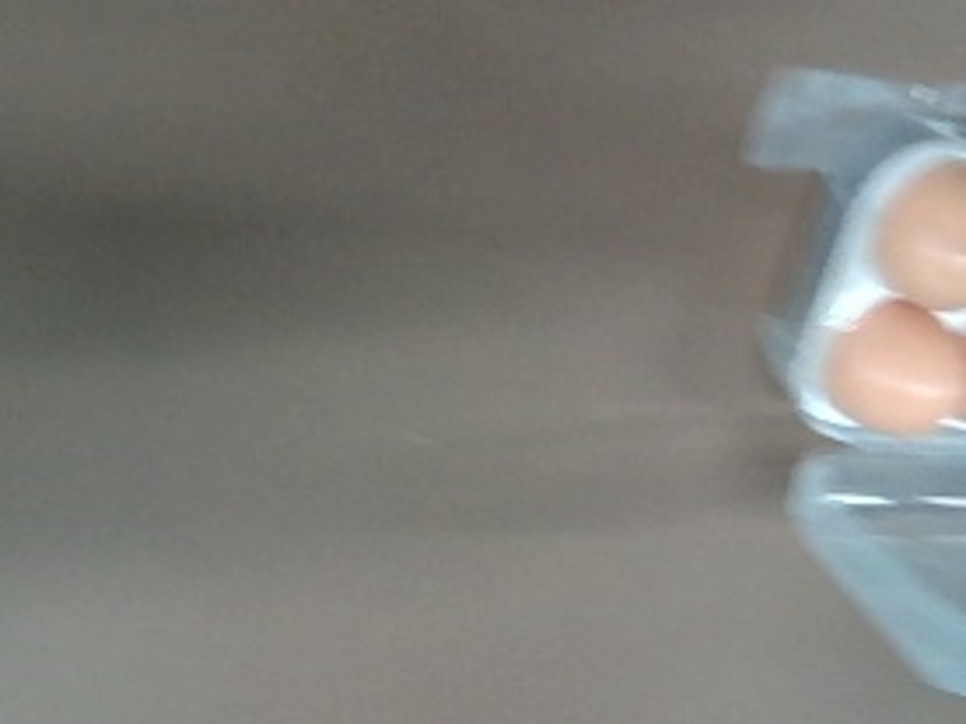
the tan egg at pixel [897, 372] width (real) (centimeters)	4
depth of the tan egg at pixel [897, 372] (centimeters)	40
